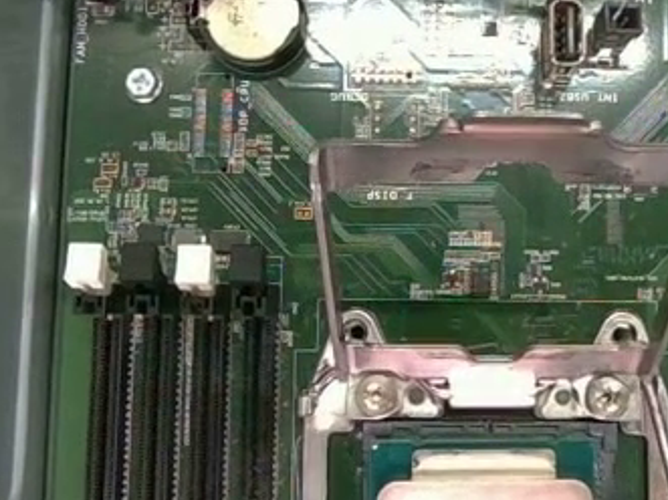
[INFO] camera-to-point at x=440, y=291 distance: 6.6 in
[INFO] the cpu cover at x=509, y=146 to the point at x=549, y=230 dist: 0.8 in
[INFO] sensor-to-point at x=549, y=230 distance: 6.5 in
